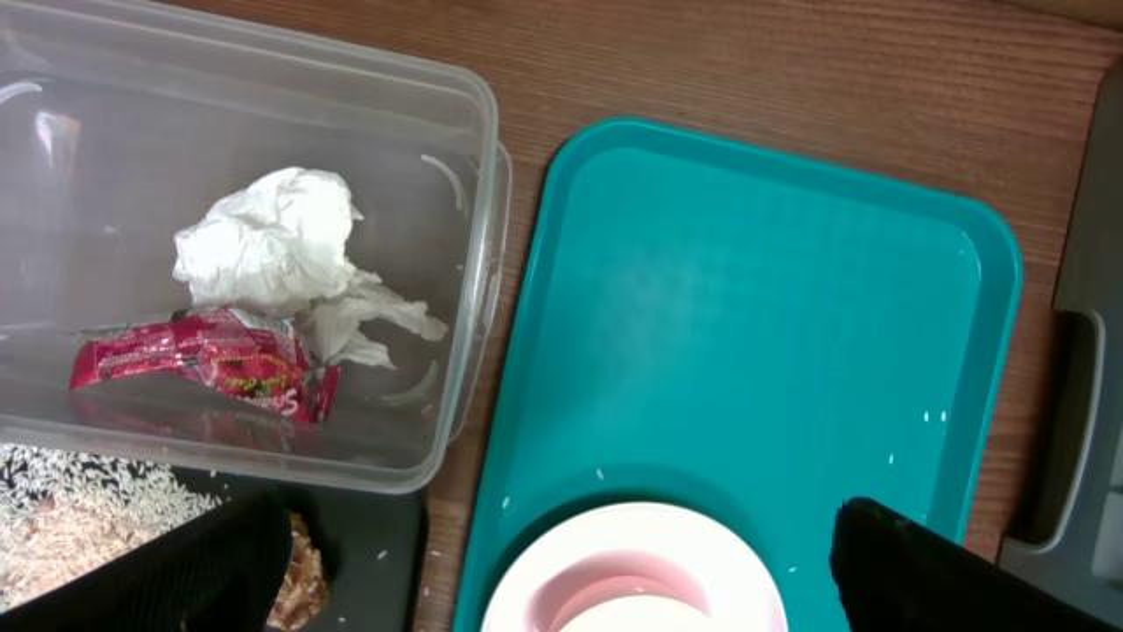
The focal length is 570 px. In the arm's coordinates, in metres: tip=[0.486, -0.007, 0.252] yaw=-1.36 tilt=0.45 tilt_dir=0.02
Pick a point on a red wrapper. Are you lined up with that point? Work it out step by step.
Red wrapper: pixel (236, 351)
Where the gripper would land: (521, 367)
Gap right in the image ≈ -0.147 m
Gap up in the image ≈ 0.013 m
Image right, in the arm's axes = (cos(yaw), sin(yaw)) = (cos(-1.36), sin(-1.36)) = (0.209, -0.978)
Image up, in the arm's axes = (-sin(yaw), cos(yaw)) = (0.978, 0.209)
Move = gap right · image right + gap up · image up = -0.147 · (0.209, -0.978) + 0.013 · (0.978, 0.209) = (-0.018, 0.146) m
New position = tip + move = (0.486, -0.007) + (-0.018, 0.146) = (0.468, 0.139) m
Length of the move = √((-0.018)² + 0.146²) = 0.147 m
Lined up (within 0.02 m)? 0.147 ≥ 0.02, so no
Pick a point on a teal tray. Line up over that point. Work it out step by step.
Teal tray: pixel (769, 299)
Where the gripper would land: (521, 367)
Gap right in the image ≈ 0.154 m
Gap up in the image ≈ 0.043 m
Image right, in the arm's axes = (cos(yaw), sin(yaw)) = (cos(-1.36), sin(-1.36)) = (0.209, -0.978)
Image up, in the arm's axes = (-sin(yaw), cos(yaw)) = (0.978, 0.209)
Move = gap right · image right + gap up · image up = 0.154 · (0.209, -0.978) + 0.043 · (0.978, 0.209) = (0.074, -0.142) m
New position = tip + move = (0.486, -0.007) + (0.074, -0.142) = (0.560, -0.149) m
Length of the move = √(0.074² + (-0.142)²) = 0.160 m
Lined up already (within 0.02 m)? 0.160 ≥ 0.02, so no
